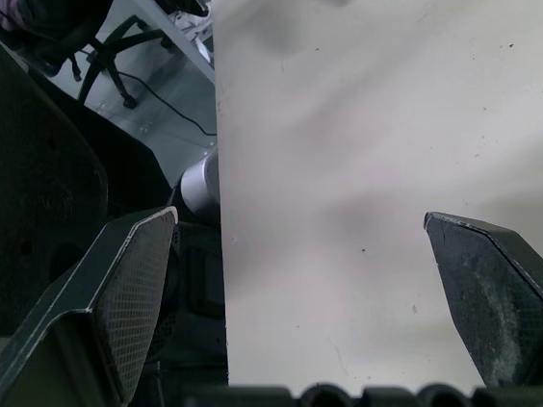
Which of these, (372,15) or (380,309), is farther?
(372,15)

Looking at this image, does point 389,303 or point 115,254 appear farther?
point 389,303

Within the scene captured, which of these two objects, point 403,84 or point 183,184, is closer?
point 403,84

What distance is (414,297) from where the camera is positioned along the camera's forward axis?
5.03 inches

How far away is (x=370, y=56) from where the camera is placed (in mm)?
183

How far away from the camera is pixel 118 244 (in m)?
0.072

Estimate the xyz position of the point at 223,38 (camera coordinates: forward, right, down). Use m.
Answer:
(0.265, -0.033, -0.116)

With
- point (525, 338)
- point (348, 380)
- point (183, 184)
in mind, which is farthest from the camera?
point (183, 184)

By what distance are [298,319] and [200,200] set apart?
23.1 cm

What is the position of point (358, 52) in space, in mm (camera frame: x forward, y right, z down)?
(188, 44, -76)

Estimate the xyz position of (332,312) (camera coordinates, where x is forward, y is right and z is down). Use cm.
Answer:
(14.5, 2.4, 4.2)

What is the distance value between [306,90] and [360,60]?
1.22 inches

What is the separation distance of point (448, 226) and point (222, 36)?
0.228 metres

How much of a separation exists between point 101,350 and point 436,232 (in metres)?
0.084

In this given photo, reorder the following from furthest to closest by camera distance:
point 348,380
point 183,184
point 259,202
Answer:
point 183,184 > point 259,202 > point 348,380

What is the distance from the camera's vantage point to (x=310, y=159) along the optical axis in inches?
7.09

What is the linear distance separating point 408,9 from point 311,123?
0.072 metres

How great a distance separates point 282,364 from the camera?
0.492 ft

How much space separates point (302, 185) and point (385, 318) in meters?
0.072

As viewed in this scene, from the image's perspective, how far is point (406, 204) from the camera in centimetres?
14.4

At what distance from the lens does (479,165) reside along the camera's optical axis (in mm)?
134

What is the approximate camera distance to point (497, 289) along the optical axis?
0.071 meters

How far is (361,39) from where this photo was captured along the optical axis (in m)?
0.191
